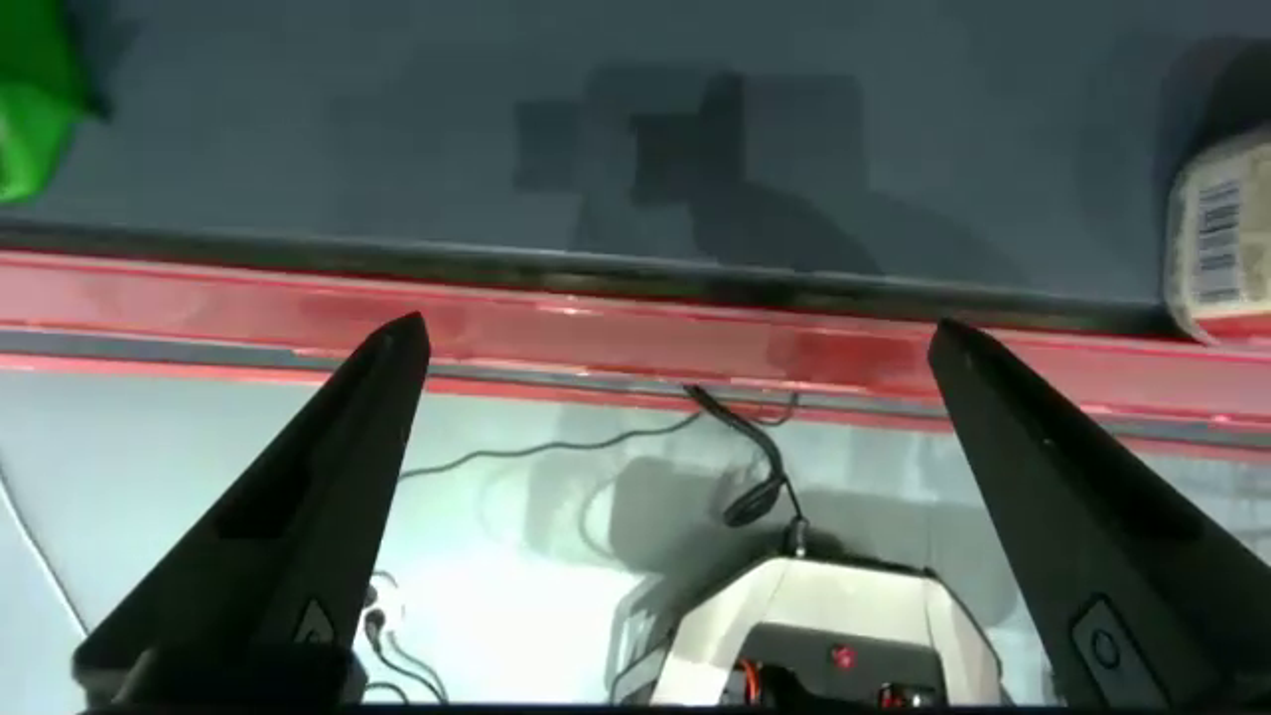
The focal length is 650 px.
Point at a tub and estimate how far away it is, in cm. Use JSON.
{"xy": [1214, 235], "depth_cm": 15.2}
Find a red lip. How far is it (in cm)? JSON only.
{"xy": [656, 326], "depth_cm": 17.8}
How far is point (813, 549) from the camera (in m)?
1.05
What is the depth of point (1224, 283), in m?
0.15
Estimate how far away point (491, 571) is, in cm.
109.5
